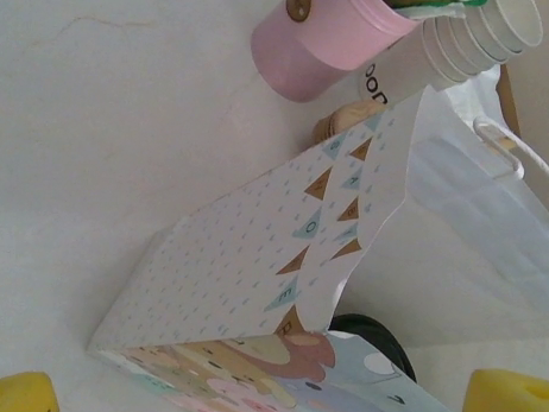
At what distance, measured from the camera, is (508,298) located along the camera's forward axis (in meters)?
0.281

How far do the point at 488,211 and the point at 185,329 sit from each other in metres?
0.150

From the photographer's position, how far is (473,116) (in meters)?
0.674

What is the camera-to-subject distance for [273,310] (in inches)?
5.89

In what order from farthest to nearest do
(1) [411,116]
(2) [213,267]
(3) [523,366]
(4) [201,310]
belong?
(3) [523,366], (2) [213,267], (4) [201,310], (1) [411,116]

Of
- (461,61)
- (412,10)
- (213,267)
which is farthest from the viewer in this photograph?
(461,61)

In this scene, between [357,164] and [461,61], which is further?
[461,61]

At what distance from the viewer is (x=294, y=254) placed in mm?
169

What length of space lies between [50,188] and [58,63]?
10.9 centimetres

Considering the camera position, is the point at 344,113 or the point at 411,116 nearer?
the point at 411,116

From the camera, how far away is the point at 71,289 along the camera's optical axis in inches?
13.17

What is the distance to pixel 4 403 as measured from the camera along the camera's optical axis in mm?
74

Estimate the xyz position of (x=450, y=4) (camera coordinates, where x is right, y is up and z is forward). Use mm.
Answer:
(144, 165, 391)

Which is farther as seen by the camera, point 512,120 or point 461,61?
point 512,120

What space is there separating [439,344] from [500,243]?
135mm

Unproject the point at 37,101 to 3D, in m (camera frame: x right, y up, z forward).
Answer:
(-0.186, 0.082, 0.359)

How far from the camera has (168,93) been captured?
1.423 feet

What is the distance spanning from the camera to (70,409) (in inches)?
12.25

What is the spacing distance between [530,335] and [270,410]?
0.182 metres

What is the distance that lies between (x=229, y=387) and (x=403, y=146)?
5.47 inches

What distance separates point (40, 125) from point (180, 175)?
0.120 meters

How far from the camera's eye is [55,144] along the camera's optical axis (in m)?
0.358

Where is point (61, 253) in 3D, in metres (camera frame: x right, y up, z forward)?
(-0.158, -0.035, 0.337)
